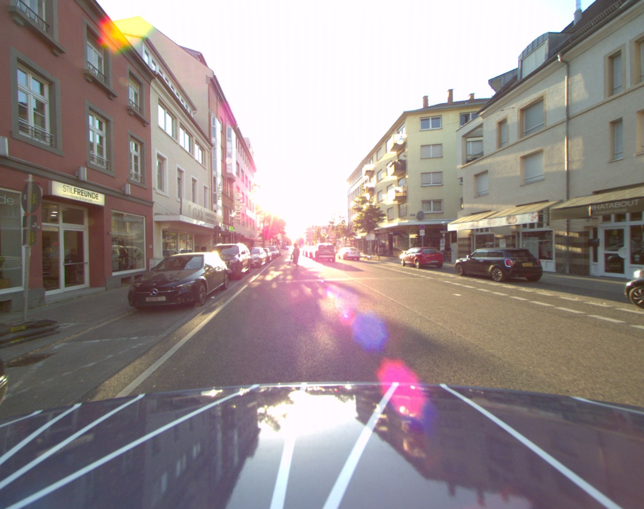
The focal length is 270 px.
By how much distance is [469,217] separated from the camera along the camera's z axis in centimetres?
2060

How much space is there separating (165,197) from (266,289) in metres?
8.37

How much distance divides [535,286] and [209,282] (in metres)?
12.3

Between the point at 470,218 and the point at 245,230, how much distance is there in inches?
1115

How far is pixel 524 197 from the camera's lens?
16005 mm

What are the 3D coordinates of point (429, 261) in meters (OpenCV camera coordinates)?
(6.89, 0.46, 18.04)

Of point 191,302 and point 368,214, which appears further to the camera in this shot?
point 368,214

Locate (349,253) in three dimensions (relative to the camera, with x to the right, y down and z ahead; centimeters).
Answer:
(279, -15, 2912)

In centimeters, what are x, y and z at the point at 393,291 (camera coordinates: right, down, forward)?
(243, 127, 958)

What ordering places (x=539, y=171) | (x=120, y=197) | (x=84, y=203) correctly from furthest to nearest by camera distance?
(x=539, y=171)
(x=120, y=197)
(x=84, y=203)

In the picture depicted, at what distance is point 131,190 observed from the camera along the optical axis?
10.9m

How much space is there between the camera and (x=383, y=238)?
39.4 m

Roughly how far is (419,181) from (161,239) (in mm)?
26729

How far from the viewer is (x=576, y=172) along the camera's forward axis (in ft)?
43.3

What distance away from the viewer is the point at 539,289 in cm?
1054

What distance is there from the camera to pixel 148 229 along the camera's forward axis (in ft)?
40.2

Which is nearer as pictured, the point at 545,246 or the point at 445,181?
the point at 545,246

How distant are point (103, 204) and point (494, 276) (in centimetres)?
1562

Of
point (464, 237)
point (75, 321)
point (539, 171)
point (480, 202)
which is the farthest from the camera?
point (464, 237)

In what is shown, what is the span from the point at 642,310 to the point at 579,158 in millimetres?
9210

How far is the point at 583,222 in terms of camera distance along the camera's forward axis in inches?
512

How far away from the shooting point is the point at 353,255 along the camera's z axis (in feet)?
96.1

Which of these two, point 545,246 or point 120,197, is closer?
point 120,197
